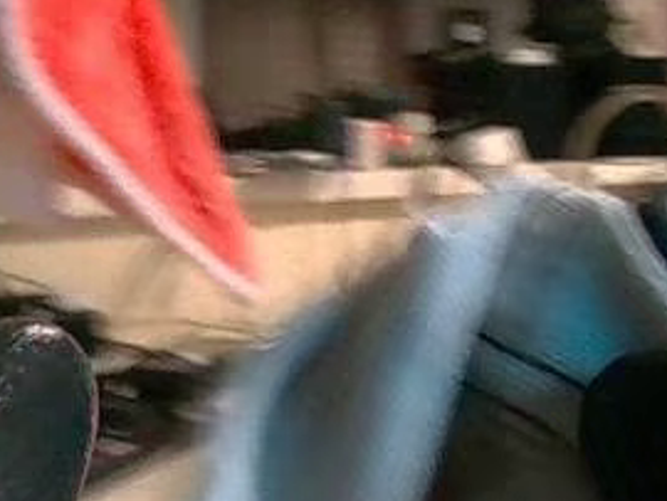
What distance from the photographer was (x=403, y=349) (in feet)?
0.354

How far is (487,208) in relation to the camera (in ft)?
0.384

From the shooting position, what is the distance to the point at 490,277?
0.374 feet

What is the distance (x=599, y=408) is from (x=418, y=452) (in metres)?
0.019

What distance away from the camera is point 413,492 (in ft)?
0.348

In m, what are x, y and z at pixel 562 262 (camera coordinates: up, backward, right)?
(-0.001, -0.114, 0.025)

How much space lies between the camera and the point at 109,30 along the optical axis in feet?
1.634

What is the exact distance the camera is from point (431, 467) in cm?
11.0

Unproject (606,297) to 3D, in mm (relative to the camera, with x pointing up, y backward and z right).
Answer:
(-5, -111, 30)

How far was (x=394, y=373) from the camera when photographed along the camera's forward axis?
107mm

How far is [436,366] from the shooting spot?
0.354ft

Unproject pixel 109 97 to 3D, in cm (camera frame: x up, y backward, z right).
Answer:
(7.5, -49.7, -11.1)

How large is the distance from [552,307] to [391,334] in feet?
0.060

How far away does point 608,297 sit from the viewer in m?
0.111
